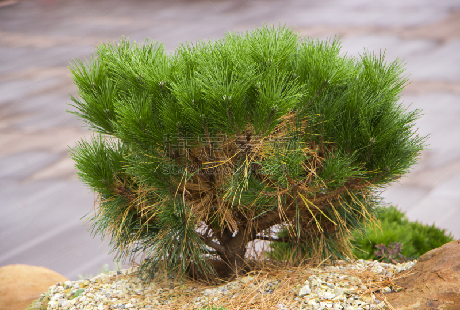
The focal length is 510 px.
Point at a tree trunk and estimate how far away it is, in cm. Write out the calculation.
Pixel: (235, 254)
Edge pixels: (232, 275), (238, 231)
Size in pixels = √((238 - 232)² + (275 - 231)²) = 44 px
Real size ≈ 8.7 cm
Distance from the camera = focal length × real size / size in pixels = 510 × 8.7 / 44 = 100.8 cm
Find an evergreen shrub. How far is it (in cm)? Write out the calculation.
Pixel: (237, 146)
Edge pixels: (73, 158), (424, 138)
Size in pixels = √((424 - 73)² + (158 - 138)²) = 352 px
Real size ≈ 60.1 cm
Distance from the camera = focal length × real size / size in pixels = 510 × 60.1 / 352 = 87.1 cm
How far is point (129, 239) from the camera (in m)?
0.962
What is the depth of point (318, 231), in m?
0.978
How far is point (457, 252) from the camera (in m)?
0.843
